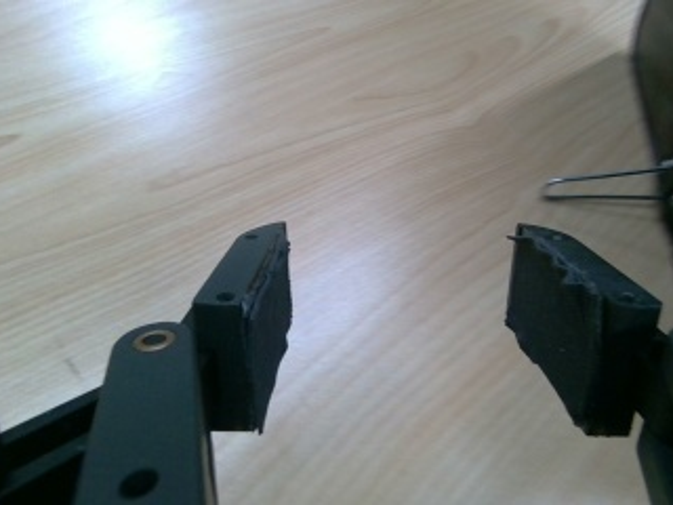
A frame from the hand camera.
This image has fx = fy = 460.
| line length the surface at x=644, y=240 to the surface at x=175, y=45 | 270 mm |
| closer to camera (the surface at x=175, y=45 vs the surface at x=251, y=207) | the surface at x=251, y=207 |
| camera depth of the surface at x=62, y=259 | 180 mm |
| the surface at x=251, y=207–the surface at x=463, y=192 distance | 105 mm |
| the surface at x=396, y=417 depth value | 168 mm |
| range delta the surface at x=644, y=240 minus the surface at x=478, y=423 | 59 mm |
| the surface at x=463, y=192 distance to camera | 228 mm |
